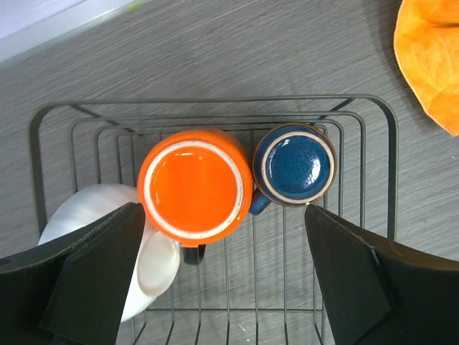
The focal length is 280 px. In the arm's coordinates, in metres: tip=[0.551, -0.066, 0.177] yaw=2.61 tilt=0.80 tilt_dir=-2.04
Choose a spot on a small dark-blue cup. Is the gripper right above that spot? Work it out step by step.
Small dark-blue cup: at (294, 164)
Going straight down, the gripper lands at: (228, 195)
Gap right in the image ≈ 0.046 m
Gap up in the image ≈ 0.021 m
Image right, in the arm's axes = (cos(yaw), sin(yaw)) = (cos(2.61), sin(2.61)) = (-0.862, 0.507)
Image up, in the arm's axes = (-sin(yaw), cos(yaw)) = (-0.507, -0.862)
Move = gap right × image right + gap up × image up = 0.046 × (-0.862, 0.507) + 0.021 × (-0.507, -0.862) = (-0.050, 0.005) m
New position = tip + move = (0.551, -0.066) + (-0.050, 0.005) = (0.501, -0.061) m
Distance to move = √((-0.050)² + 0.005²) = 0.050 m
Lined up (within 0.02 m)? 0.050 ≥ 0.02, so no
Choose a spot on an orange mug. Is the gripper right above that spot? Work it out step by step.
Orange mug: at (196, 182)
Going straight down, the gripper lands at: (228, 195)
Gap right in the image ≈ -0.023 m
Gap up in the image ≈ 0.009 m
Image right, in the arm's axes = (cos(yaw), sin(yaw)) = (cos(2.61), sin(2.61)) = (-0.862, 0.507)
Image up, in the arm's axes = (-sin(yaw), cos(yaw)) = (-0.507, -0.862)
Move = gap right × image right + gap up × image up = -0.023 × (-0.862, 0.507) + 0.009 × (-0.507, -0.862) = (0.015, -0.019) m
New position = tip + move = (0.551, -0.066) + (0.015, -0.019) = (0.566, -0.085) m
Distance to move = √(0.015² + (-0.019)²) = 0.024 m
Lined up (within 0.02 m)? 0.024 ≥ 0.02, so no
